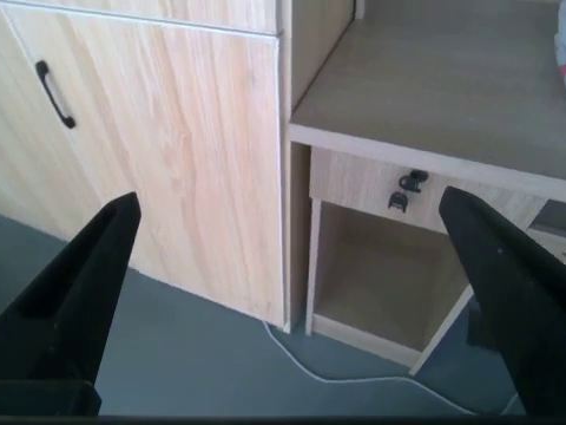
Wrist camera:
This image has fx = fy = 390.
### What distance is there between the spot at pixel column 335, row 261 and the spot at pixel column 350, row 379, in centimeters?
29.8

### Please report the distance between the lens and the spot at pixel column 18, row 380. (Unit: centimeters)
6.3

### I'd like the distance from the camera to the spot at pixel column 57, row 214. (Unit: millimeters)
995

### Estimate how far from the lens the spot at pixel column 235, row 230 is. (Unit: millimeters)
738

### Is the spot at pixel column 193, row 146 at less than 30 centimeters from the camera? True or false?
False

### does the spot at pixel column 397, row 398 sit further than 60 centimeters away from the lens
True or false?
True

